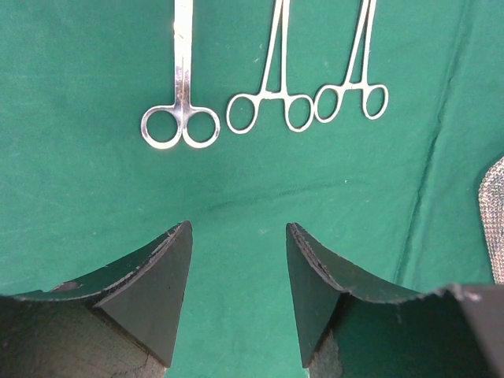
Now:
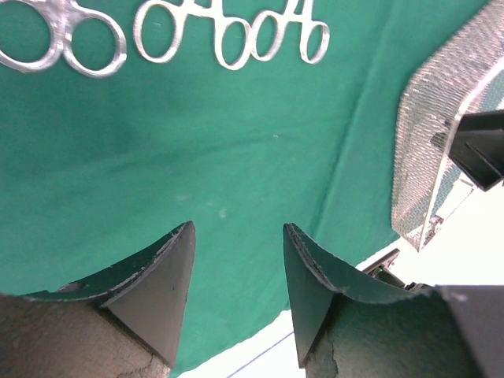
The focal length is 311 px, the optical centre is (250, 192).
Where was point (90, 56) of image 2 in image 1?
[198, 134]
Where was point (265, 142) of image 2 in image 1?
[336, 187]
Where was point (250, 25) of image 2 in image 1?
[312, 98]
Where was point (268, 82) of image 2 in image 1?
[333, 137]
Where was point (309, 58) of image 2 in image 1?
[372, 115]
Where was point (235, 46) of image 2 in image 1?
[301, 114]
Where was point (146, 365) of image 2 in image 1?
on the gripper
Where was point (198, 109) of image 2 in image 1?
[273, 163]
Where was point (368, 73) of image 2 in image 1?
[444, 119]
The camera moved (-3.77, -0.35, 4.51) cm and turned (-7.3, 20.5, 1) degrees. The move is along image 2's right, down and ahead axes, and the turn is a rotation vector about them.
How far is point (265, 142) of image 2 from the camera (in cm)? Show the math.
Match in image 1: (336, 187)
Lens distortion: small
With the camera's turn undone = (336, 187) rotated by (7.3, -20.5, -1) degrees = (222, 147)
Parallax in x = 222 - 265 = -43 px
Pixels from centre = 222 - 250 = -28 px
Depth = (focal length · move right - pixels from centre · move ahead) / parallax = (311 · (-3.77) - (-28) · 4.51) / (-43) = (-1172.47 - (-126.28)) / (-43) = -1046.19 / (-43) = 24.3 cm
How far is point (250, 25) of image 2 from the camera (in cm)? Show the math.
Match in image 1: (312, 98)
Lens distortion: small
With the camera's turn undone = (312, 98) rotated by (7.3, -20.5, -1) degrees = (198, 53)
Parallax in x = 198 - 250 = -52 px
Pixels from centre = 198 - 250 = -52 px
Depth = (focal length · move right - pixels from centre · move ahead) / parallax = (311 · (-3.77) - (-52) · 4.51) / (-52) = (-1172.47 - (-234.52)) / (-52) = -937.95 / (-52) = 18.0 cm
